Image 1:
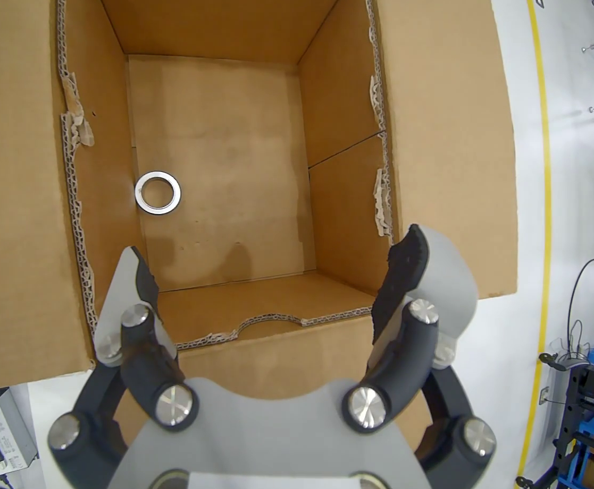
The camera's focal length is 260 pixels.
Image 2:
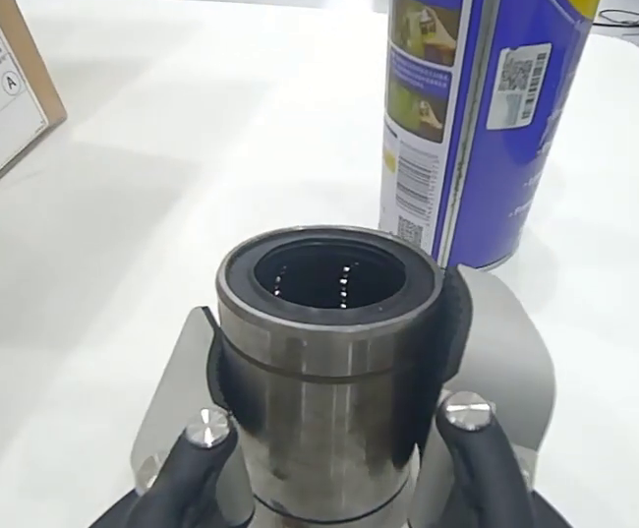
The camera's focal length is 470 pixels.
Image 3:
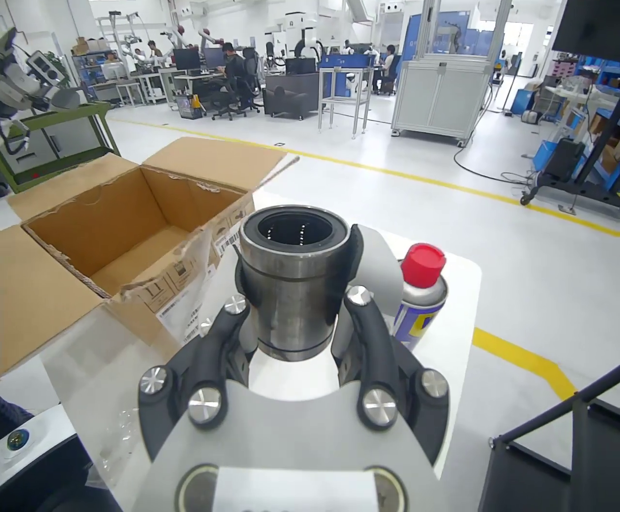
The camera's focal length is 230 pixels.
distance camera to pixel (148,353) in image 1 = 70 millimeters.
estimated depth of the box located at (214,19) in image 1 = 233 millimeters.
